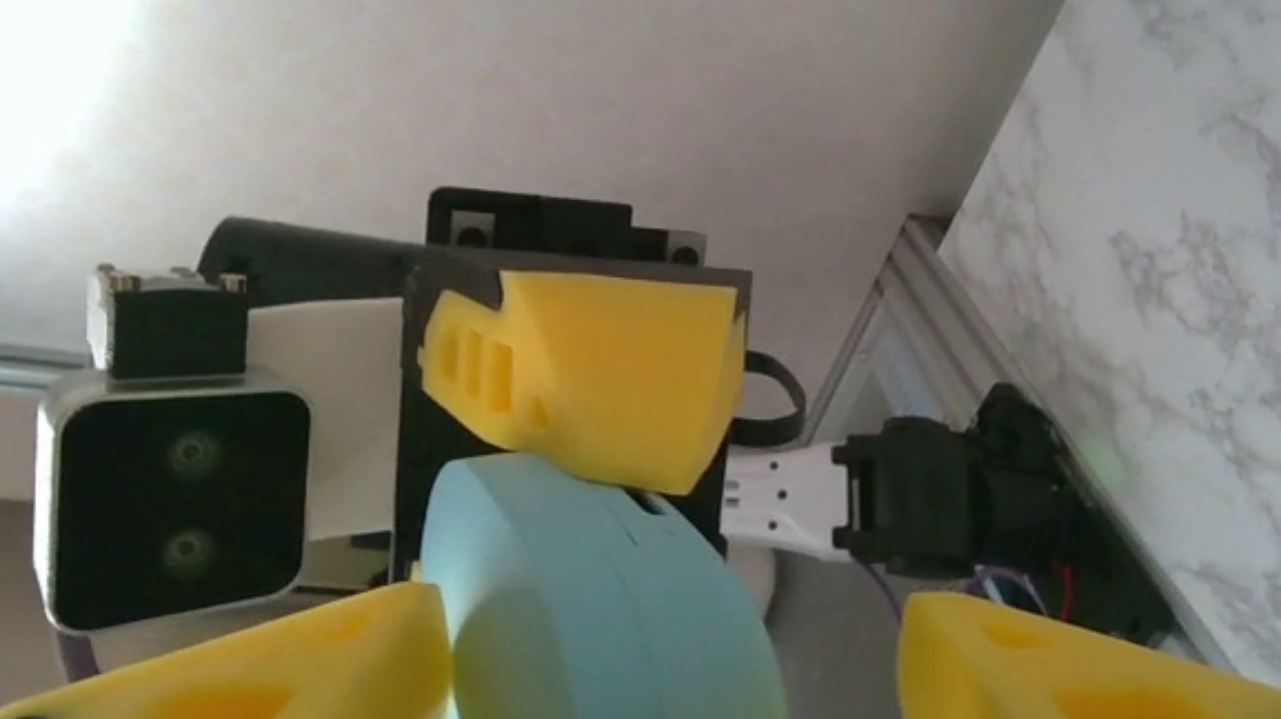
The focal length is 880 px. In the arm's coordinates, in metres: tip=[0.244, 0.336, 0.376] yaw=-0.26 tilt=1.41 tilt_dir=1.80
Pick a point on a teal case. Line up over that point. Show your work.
Teal case: pixel (618, 689)
Going straight down, the gripper lands at: (674, 623)
Error right in the picture ≈ 0.005 m (measured parallel to the ground, though from here the point appears left of the landing spot)
Error up in the picture ≈ -0.008 m
Picture right, in the arm's axes = (cos(yaw), sin(yaw)) = (cos(-0.26), sin(-0.26)) = (0.966, -0.257)
Picture up, in the arm's axes = (-sin(yaw), cos(yaw)) = (0.257, 0.966)
Move = error right × picture right + error up × picture up = 0.005 × (0.966, -0.257) + (-0.008) × (0.257, 0.966) = (0.003, -0.009) m
New position = tip + move = (0.244, 0.336) + (0.003, -0.009) = (0.247, 0.327) m
Length of the move = √(0.003² + (-0.009)²) = 0.009 m
Lined up before the move (within 0.02 m)? 0.009 < 0.02, so yes
